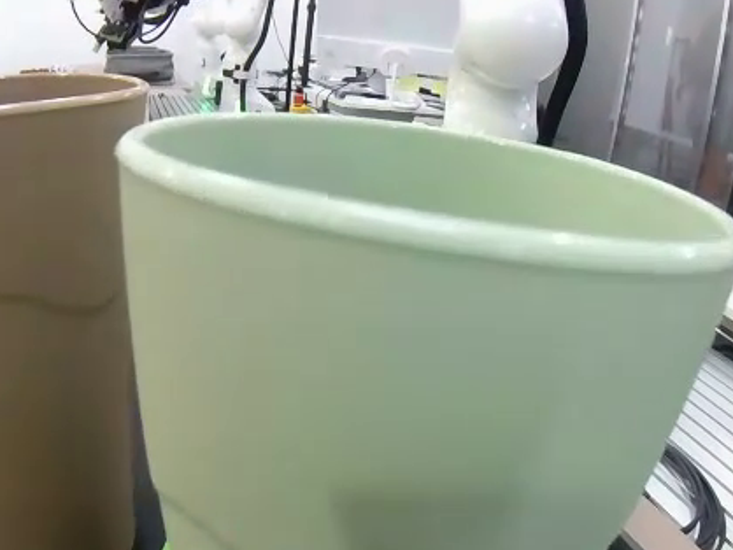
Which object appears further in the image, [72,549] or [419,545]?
[72,549]

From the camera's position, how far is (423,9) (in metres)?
2.401

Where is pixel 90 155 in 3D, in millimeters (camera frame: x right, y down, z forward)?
(-59, -26, 126)

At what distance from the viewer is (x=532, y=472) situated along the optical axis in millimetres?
59

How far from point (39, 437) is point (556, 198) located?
0.430 feet

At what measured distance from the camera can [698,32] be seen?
103.65 inches

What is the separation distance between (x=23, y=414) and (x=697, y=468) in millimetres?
561

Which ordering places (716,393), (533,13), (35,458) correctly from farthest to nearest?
(716,393)
(533,13)
(35,458)

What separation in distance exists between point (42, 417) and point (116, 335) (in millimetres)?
28

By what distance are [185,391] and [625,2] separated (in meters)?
3.572

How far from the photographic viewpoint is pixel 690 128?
108.31 inches

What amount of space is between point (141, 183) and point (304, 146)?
2.26 inches

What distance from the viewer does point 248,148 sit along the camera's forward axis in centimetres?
10.5

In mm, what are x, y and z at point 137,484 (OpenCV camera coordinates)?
(-92, 82, 232)

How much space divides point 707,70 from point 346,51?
169.8 centimetres

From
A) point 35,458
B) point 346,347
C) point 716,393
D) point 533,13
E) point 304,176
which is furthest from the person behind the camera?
point 716,393

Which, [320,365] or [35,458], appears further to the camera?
[35,458]

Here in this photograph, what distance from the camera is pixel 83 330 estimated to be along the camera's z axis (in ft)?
0.457

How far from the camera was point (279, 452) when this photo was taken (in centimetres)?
5.9

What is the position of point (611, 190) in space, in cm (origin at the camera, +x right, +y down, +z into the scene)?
(4.0, -1.4, 9.8)

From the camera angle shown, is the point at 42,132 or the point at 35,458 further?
the point at 35,458

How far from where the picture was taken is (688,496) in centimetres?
48.6

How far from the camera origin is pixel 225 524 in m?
0.067
